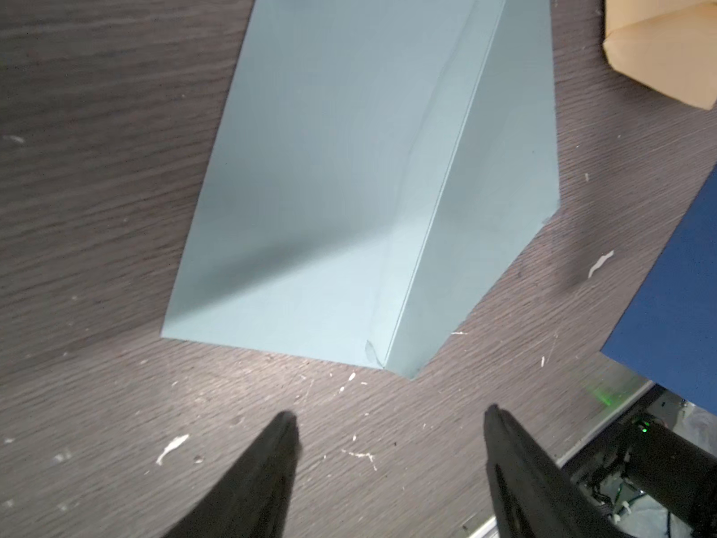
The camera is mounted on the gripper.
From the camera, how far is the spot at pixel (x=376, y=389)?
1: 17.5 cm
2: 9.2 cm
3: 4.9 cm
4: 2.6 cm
1: 17.5 cm
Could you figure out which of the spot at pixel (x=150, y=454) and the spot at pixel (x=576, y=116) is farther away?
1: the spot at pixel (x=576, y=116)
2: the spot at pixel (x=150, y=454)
1: the spot at pixel (x=576, y=116)
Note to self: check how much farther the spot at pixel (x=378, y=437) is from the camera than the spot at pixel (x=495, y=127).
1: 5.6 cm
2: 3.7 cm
2: 3.7 cm
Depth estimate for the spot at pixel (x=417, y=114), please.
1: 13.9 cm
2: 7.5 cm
1: 13.9 cm
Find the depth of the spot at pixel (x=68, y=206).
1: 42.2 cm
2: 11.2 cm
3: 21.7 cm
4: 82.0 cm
2: 11.2 cm
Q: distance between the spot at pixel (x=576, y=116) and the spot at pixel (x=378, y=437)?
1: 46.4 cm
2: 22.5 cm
2: 22.5 cm
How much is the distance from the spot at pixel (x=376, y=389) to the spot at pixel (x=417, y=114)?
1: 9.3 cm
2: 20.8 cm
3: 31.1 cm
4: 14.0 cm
4: 14.0 cm
